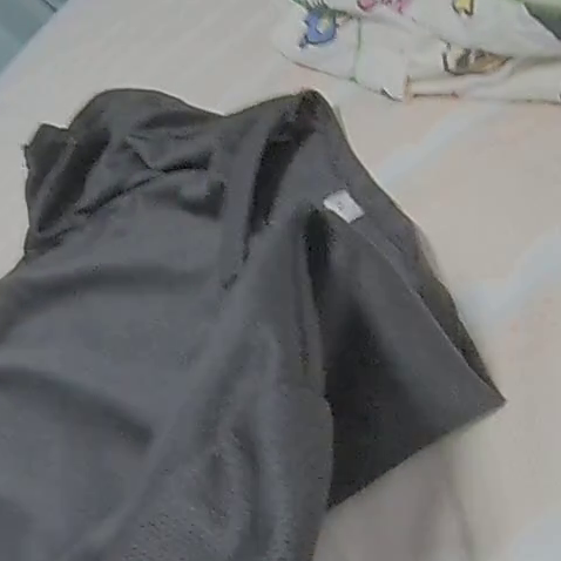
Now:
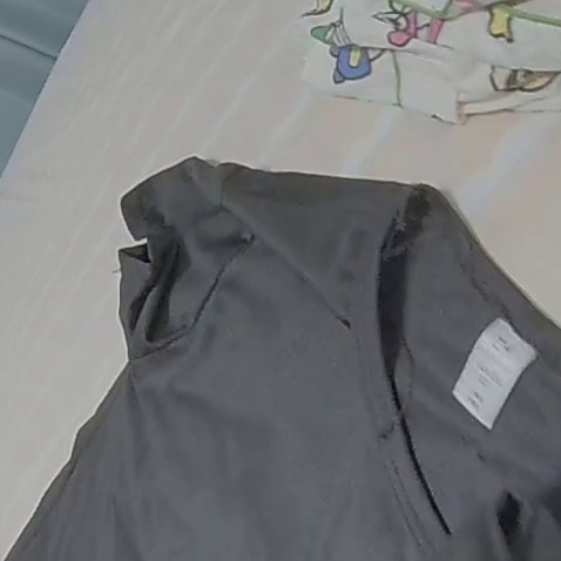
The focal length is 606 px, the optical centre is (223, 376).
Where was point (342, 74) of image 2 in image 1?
[307, 39]
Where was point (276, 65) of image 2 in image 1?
[254, 32]
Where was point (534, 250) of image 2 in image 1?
[441, 219]
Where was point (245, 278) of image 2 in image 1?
[157, 215]
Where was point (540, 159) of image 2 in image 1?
[471, 139]
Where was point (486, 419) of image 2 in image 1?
hidden
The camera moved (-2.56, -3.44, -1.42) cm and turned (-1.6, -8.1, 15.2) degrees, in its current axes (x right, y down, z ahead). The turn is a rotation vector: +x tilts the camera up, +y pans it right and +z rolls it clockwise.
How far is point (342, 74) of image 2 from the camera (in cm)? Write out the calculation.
Same point in image 1: (307, 39)
Lens distortion: too large to triangulate
Estimated depth ~ 27.7 cm
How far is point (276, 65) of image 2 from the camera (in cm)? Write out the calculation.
Same point in image 1: (254, 32)
Lens distortion: too large to triangulate
Estimated depth ~ 37.6 cm
